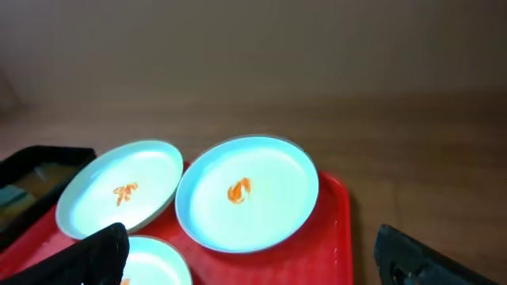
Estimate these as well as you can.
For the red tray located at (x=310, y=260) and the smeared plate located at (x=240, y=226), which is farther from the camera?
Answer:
smeared plate
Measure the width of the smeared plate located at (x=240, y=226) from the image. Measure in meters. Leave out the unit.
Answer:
0.181
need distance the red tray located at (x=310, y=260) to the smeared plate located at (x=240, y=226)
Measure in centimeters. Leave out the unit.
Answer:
8.8
